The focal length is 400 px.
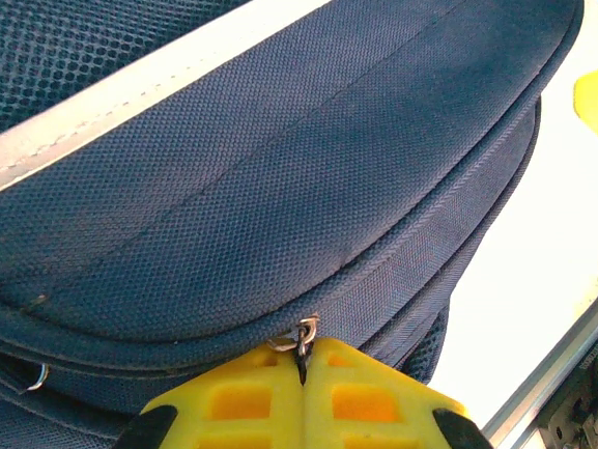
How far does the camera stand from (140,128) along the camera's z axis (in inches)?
3.38

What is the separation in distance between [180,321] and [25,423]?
0.184 feet

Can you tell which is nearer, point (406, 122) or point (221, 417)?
point (221, 417)

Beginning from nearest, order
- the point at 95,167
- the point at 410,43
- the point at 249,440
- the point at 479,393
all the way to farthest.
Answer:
1. the point at 249,440
2. the point at 95,167
3. the point at 410,43
4. the point at 479,393

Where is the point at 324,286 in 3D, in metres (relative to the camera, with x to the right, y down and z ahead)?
(0.005, 0.013, 0.086)

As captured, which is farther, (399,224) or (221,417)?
(399,224)

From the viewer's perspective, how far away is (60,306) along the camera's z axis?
76 mm

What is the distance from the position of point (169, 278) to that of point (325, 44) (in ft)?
0.242

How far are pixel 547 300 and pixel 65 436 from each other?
0.383 metres

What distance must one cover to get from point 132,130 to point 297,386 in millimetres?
61

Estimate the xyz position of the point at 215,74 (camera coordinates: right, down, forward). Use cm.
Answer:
(-2.0, -3.6, 9.6)

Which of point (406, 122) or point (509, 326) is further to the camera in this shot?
point (509, 326)

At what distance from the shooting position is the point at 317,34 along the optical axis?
10.8 cm

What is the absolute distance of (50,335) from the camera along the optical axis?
75 mm

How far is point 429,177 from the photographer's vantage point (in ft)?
0.321

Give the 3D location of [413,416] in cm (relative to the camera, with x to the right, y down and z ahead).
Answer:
(1.7, 2.9, 6.1)

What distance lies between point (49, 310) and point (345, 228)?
61mm

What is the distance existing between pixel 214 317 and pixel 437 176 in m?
0.062

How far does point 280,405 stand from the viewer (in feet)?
0.211

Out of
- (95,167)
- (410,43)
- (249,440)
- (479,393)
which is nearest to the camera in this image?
(249,440)

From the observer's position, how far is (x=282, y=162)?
93 mm

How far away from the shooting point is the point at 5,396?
0.282ft

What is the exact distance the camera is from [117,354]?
7.5cm
